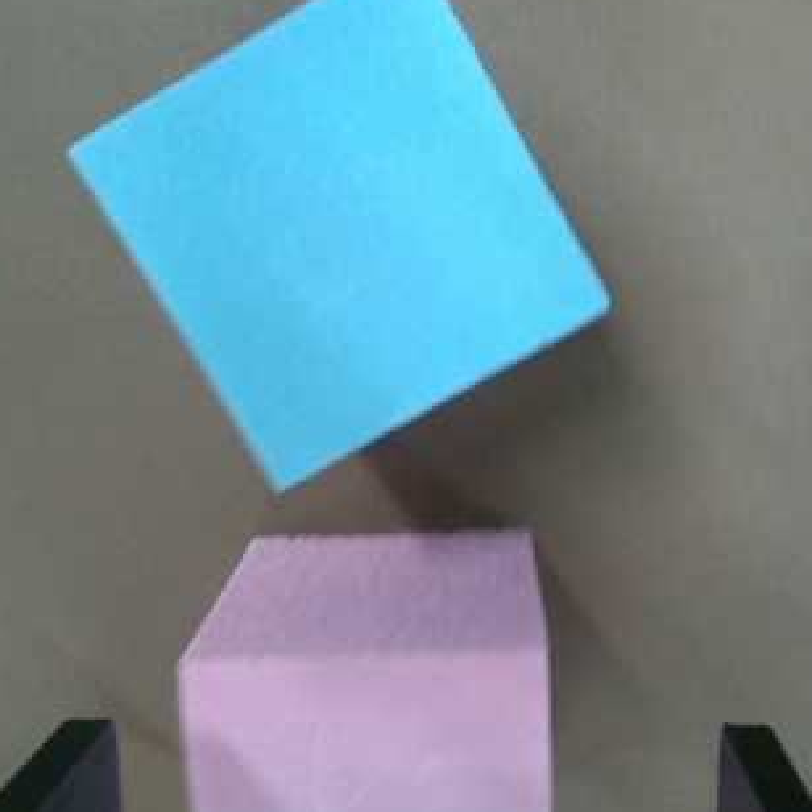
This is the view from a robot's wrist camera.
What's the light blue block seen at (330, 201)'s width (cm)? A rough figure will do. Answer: Close to 6 cm.
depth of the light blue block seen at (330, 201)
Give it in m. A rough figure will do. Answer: The camera is 0.15 m from the light blue block seen at (330, 201).
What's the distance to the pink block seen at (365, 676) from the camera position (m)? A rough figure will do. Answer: I'd say 0.16 m.
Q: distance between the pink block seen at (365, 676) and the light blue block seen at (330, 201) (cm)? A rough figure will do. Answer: It's about 7 cm.
